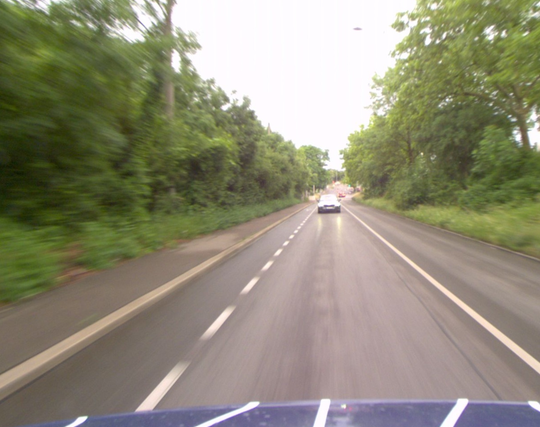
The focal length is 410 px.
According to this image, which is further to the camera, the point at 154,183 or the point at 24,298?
the point at 154,183

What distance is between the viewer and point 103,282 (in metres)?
7.86

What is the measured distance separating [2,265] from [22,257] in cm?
29

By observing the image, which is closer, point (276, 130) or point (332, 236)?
point (332, 236)

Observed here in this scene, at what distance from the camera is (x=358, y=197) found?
75107mm

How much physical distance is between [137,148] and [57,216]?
133 inches

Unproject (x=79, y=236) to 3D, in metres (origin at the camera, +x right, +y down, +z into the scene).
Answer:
(-4.23, 0.50, 9.99)

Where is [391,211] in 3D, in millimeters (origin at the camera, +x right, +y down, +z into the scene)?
(10189, -154, 32508)

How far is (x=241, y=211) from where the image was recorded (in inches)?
836

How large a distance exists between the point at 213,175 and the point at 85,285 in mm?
10147

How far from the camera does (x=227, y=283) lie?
8.04m

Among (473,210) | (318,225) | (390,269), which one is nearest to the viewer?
(390,269)

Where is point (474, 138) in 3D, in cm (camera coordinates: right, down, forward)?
(1325, -479, 2436)

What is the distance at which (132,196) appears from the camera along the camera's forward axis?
38.4ft

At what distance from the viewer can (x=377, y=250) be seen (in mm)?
11182

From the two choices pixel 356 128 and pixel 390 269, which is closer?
pixel 390 269

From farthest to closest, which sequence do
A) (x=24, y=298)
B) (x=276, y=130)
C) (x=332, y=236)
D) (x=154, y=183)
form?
(x=276, y=130) → (x=332, y=236) → (x=154, y=183) → (x=24, y=298)

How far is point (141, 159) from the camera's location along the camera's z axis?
1208 centimetres

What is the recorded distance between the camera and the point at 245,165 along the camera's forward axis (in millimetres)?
23111

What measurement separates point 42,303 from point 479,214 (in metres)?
15.4

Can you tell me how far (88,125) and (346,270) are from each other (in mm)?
5839

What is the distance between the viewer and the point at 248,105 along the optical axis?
2083cm

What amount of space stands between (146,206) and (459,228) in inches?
457
